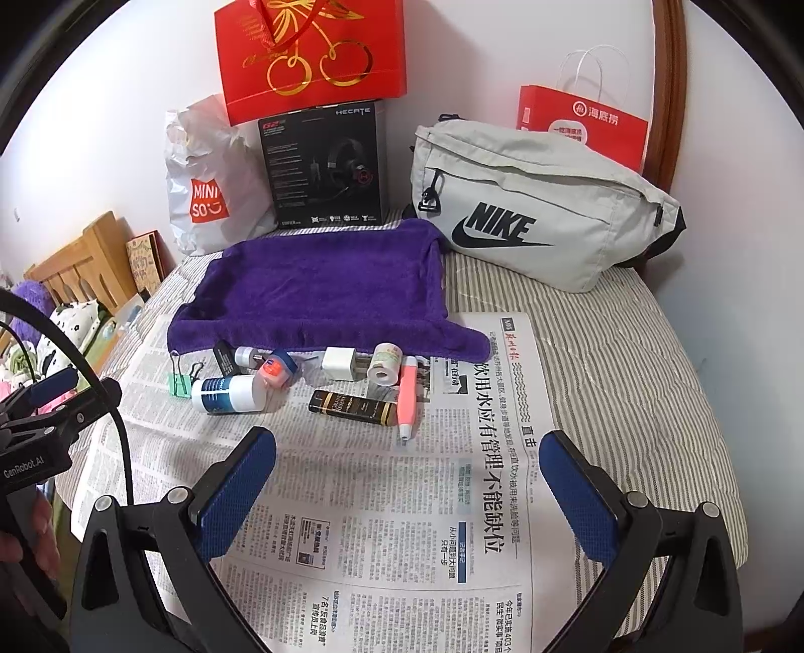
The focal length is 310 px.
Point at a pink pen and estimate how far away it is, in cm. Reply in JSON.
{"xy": [406, 396], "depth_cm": 27.7}
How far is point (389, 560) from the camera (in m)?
0.19
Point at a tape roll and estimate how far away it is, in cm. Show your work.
Position in the image: (385, 365)
Endpoints: (380, 386), (390, 344)
Apparent size = sqrt((390 - 380)**2 + (386 - 344)**2) = 43 px
True size ~ 4.2 cm
Depth = focal length * true size / apparent size = 310 * 4.2 / 43 = 30.3 cm
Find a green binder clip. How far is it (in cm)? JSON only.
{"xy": [180, 386], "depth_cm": 28.6}
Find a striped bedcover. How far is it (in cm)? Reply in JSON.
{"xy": [629, 383], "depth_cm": 28.6}
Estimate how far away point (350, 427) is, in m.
0.27
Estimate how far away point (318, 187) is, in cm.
49.0
